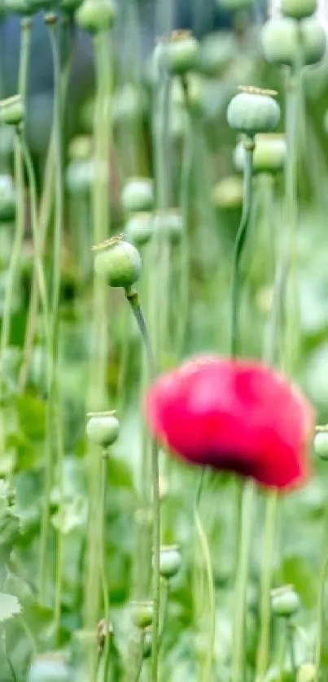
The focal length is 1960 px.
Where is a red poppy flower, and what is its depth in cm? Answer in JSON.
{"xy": [233, 419], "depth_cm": 94.1}
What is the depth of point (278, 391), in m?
0.965
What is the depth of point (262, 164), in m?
1.533
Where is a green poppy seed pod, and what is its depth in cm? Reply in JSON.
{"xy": [253, 111], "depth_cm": 128.4}
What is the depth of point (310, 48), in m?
1.456
